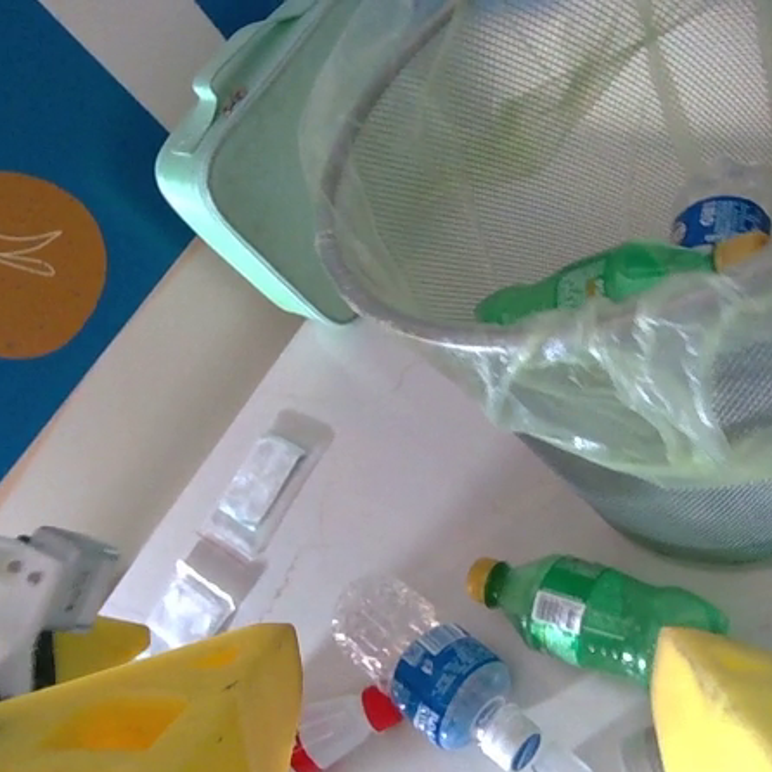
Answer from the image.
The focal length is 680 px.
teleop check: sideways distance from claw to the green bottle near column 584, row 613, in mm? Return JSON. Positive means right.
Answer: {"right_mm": 62}
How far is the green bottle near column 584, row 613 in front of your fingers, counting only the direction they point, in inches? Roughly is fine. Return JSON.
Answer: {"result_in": 9}
